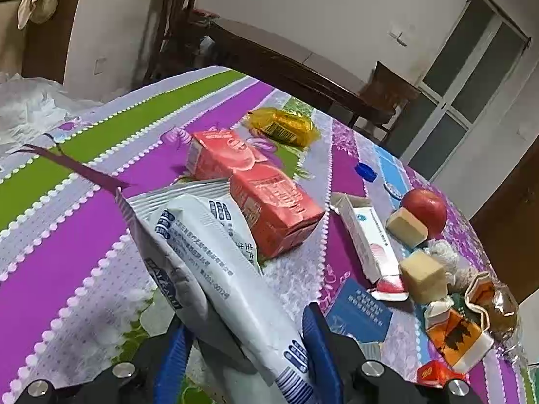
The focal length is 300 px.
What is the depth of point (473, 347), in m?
0.23
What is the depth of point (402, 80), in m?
1.85
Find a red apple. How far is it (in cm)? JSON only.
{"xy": [425, 207], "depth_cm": 38.1}
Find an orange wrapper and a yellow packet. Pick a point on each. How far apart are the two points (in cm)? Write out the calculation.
Orange wrapper: pixel (456, 334), depth: about 25.2 cm
Yellow packet: pixel (286, 127), depth: about 42.3 cm
Offset across the image: about 31.5 cm
Depth offset = 42.3 - 25.2 = 17.1 cm
Total distance = sqrt(offset across the image^2 + depth offset^2) = sqrt(31.5^2 + 17.1^2) = 35.8 cm
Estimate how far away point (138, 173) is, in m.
0.26
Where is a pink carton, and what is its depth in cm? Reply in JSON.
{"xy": [252, 192], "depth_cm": 24.1}
